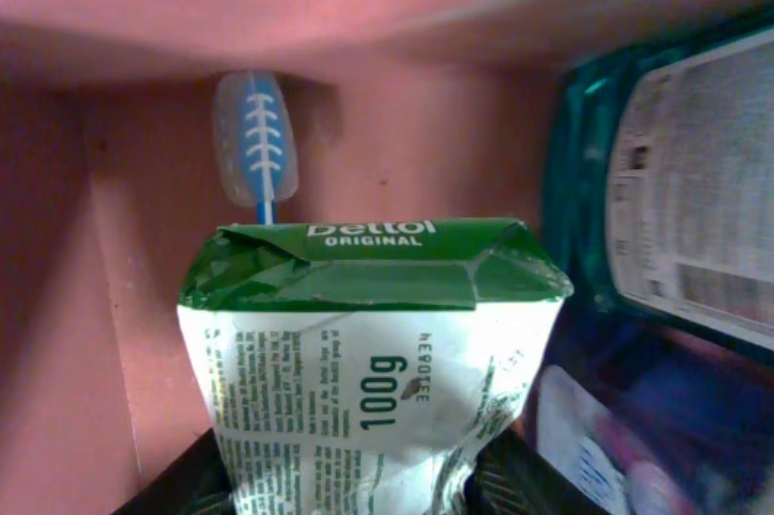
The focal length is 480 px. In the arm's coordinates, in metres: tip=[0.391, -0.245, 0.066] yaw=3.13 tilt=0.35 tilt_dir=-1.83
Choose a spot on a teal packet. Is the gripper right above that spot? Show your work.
Teal packet: pixel (691, 175)
Going straight down, the gripper lands at: (359, 431)
Offset right in the picture ≈ 0.068 m
Offset up in the picture ≈ 0.053 m
Picture right, in the arm's axes = (cos(yaw), sin(yaw)) = (cos(3.13), sin(3.13)) = (-1.000, 0.012)
Picture up, in the arm's axes = (-sin(yaw), cos(yaw)) = (-0.012, -1.000)
Move = offset right × picture right + offset up × picture up = 0.068 × (-1.000, 0.012) + 0.053 × (-0.012, -1.000) = (-0.069, -0.052) m
Goal = tip + move = (0.391, -0.245) + (-0.069, -0.052) = (0.322, -0.297) m
Distance to move = √((-0.069)² + (-0.052)²) = 0.086 m
Lined up (within 0.02 m)? 0.086 ≥ 0.02, so no
